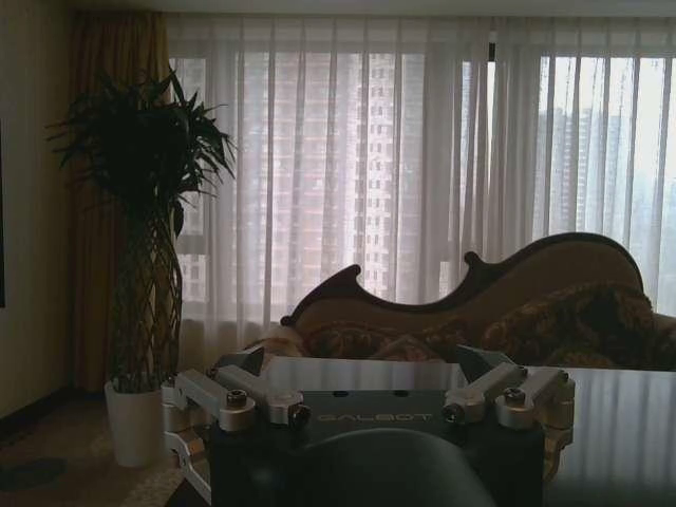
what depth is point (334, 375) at About 0.64 m.
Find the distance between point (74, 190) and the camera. About 2.37 m.
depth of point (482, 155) About 2.49 m.
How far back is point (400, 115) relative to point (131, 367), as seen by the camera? About 0.67 m.
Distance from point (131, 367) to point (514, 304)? About 1.71 m.
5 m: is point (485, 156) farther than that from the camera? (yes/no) No.
